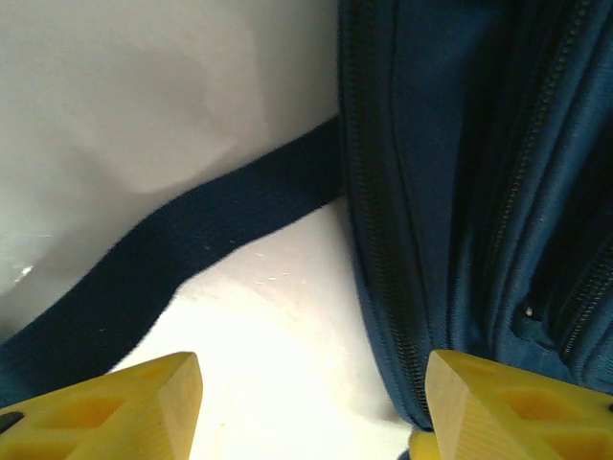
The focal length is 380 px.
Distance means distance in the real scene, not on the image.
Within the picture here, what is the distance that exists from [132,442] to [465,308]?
107 mm

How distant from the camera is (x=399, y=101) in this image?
9.8 centimetres

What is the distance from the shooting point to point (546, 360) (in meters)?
0.14

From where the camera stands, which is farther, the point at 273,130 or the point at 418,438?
the point at 418,438

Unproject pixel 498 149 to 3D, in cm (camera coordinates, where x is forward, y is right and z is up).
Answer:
(10.8, 5.5, 2.3)

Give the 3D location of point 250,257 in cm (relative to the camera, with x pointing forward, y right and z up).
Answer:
(12.3, -1.8, -0.9)

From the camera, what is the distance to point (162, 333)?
0.12 m

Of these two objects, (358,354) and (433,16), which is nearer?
(433,16)

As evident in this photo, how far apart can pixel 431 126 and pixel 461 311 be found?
0.207ft

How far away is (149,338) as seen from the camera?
0.12 m

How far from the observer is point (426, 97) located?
10.3cm

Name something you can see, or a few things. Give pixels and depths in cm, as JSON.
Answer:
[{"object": "dark strap", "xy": [182, 254], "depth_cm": 11.1}]

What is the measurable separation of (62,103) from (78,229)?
0.107ft

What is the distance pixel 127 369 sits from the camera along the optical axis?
0.263 feet

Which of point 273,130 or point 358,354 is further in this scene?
point 358,354

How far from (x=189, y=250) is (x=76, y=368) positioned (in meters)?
0.04

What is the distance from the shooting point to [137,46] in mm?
94

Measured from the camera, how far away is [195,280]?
4.67 inches
